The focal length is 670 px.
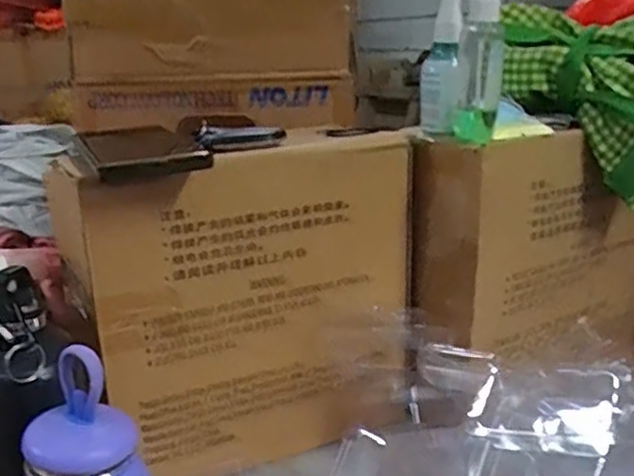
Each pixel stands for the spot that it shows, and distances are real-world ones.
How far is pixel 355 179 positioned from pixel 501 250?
14.2 cm

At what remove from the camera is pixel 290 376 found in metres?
0.586

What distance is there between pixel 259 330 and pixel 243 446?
0.105m

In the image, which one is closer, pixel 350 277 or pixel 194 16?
pixel 350 277

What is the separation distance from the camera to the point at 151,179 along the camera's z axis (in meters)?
0.472

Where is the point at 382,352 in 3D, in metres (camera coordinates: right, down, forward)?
(0.060, 0.106, 0.617)

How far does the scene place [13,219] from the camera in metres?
0.611

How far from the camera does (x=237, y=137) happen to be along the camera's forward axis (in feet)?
1.823

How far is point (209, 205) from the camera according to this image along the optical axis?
508 mm

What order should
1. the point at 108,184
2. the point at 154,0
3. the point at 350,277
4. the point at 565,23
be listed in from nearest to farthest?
the point at 108,184
the point at 350,277
the point at 565,23
the point at 154,0

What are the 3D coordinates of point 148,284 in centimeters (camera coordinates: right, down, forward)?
(-12.7, 3.5, 50.3)

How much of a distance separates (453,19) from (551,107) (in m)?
0.165

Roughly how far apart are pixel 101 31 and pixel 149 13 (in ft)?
0.215

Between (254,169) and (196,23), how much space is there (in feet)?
1.162

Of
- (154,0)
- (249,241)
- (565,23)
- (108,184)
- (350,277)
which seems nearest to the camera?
(108,184)

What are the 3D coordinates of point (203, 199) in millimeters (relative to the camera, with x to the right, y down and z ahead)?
(-85, -29, 504)

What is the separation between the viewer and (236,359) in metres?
0.557

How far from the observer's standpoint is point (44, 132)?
635 mm

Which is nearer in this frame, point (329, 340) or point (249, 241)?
point (249, 241)

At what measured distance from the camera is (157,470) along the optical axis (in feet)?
1.775

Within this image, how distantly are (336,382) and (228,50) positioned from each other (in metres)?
0.421

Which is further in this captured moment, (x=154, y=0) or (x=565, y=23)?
(x=154, y=0)

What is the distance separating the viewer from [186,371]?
1.757ft
